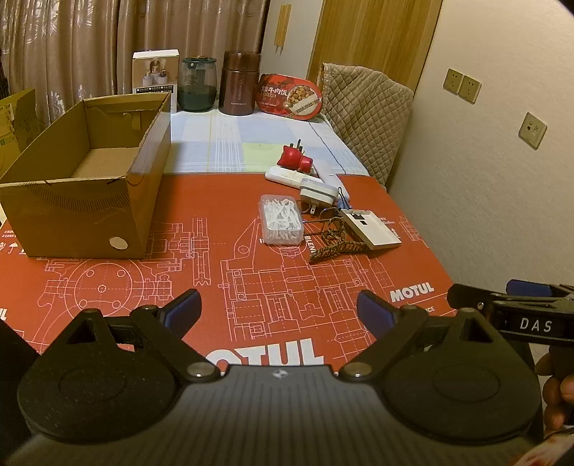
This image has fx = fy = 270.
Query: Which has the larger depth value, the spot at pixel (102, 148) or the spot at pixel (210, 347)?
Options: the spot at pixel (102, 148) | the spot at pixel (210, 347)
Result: the spot at pixel (102, 148)
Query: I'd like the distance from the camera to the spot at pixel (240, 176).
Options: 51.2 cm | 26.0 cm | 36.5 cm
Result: 51.2 cm
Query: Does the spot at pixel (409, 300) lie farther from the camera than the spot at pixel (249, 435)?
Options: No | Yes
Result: Yes
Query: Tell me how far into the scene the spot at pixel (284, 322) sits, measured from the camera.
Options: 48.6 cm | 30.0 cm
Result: 30.0 cm
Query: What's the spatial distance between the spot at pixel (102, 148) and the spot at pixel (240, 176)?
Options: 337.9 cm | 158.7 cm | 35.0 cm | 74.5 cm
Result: 35.0 cm
